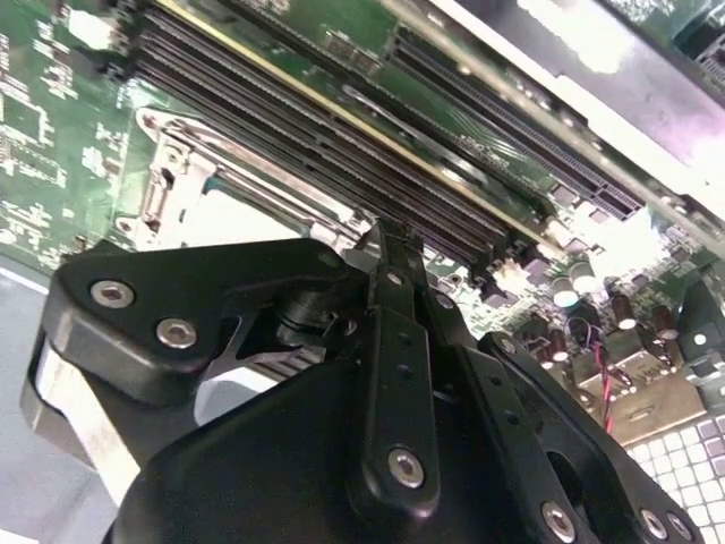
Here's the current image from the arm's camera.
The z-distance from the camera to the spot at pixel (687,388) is 6 inches.
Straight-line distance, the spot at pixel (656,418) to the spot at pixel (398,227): 5 inches.
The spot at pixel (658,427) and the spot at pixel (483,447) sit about 5 inches from each other.
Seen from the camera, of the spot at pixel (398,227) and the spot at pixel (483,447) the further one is the spot at pixel (398,227).
